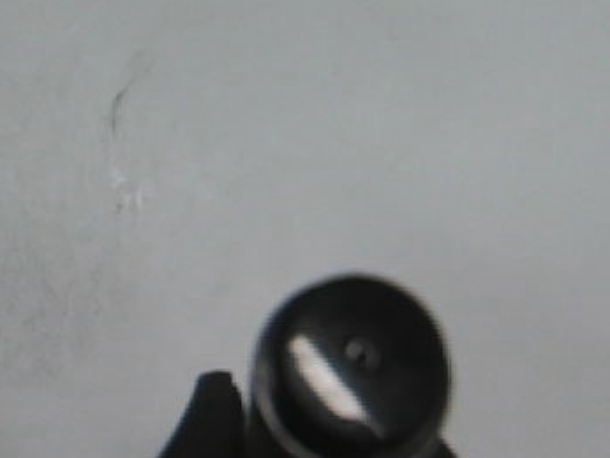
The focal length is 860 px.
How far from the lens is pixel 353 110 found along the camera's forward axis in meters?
0.21

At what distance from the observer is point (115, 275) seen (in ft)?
0.69

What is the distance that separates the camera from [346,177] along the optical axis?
0.21 metres

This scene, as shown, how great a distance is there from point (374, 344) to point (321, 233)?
12.4cm

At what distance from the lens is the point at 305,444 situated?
0.254 ft

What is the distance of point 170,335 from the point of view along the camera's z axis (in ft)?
0.67

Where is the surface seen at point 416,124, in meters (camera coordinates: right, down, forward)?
(0.027, -0.025, 0.207)

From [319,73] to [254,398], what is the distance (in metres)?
0.15

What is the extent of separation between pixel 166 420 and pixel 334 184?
0.07 metres

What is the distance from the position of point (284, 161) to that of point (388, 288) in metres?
0.13

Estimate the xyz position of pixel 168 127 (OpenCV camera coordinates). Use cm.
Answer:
(-3.5, -2.6, 22.0)

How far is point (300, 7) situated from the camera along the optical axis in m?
0.22

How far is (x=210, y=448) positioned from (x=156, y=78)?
0.15 m

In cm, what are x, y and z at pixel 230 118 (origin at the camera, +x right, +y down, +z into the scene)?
(-1.9, -2.8, 21.7)

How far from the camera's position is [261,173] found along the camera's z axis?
8.31 inches

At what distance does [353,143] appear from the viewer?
0.683 feet

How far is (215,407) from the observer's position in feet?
0.34

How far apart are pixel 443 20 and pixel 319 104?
0.04m
